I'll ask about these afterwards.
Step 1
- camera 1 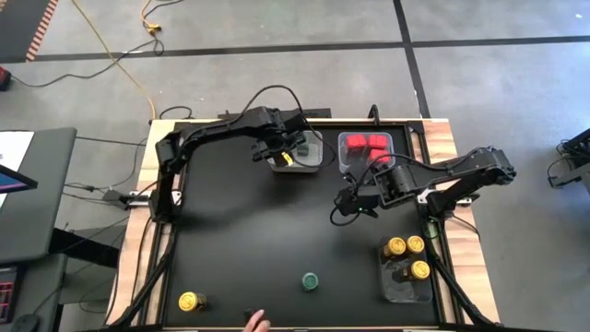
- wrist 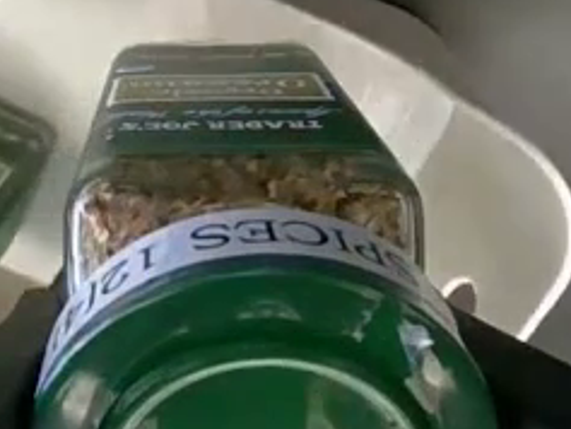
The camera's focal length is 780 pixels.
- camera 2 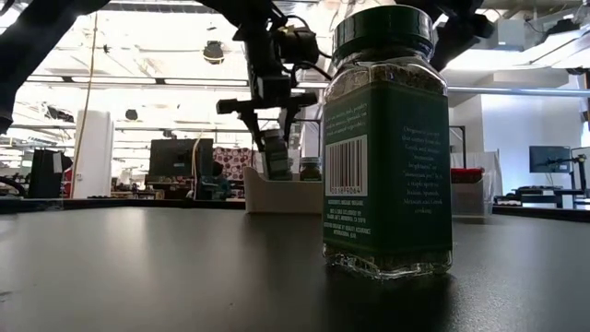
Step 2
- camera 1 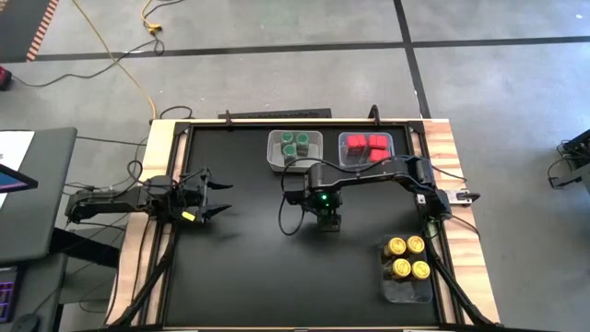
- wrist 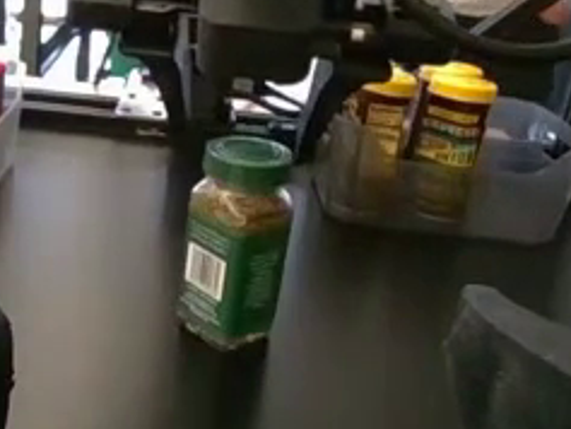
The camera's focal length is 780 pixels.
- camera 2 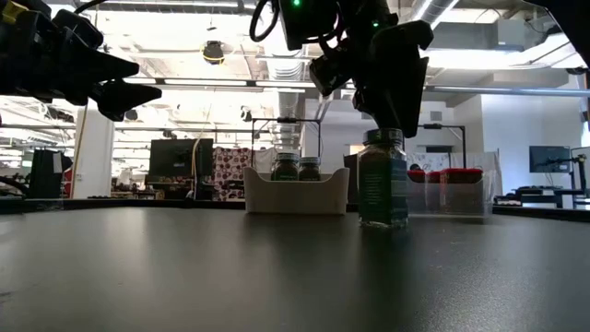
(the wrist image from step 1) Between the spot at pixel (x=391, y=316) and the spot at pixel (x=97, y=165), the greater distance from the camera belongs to the spot at pixel (x=97, y=165).
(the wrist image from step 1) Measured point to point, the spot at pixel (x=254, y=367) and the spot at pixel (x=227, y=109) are 2 inches apart.
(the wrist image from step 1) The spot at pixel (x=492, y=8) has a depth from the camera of 8 inches.
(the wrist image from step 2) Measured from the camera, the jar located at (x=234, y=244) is 16 inches away.
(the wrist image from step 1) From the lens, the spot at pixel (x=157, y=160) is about 4 inches away.
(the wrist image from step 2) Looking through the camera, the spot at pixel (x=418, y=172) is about 25 inches away.
